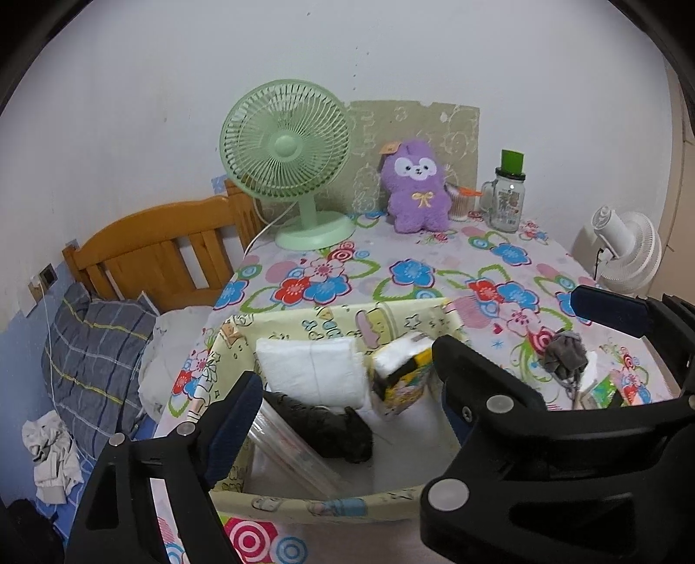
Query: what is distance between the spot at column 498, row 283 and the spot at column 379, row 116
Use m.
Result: 0.445 m
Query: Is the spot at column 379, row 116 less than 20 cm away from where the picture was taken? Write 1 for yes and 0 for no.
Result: 0
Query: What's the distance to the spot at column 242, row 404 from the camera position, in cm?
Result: 9.0 cm
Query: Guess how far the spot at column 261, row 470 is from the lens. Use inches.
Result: 7.6 in
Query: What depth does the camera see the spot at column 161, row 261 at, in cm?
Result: 67.9 cm
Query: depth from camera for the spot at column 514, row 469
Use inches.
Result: 1.7 in
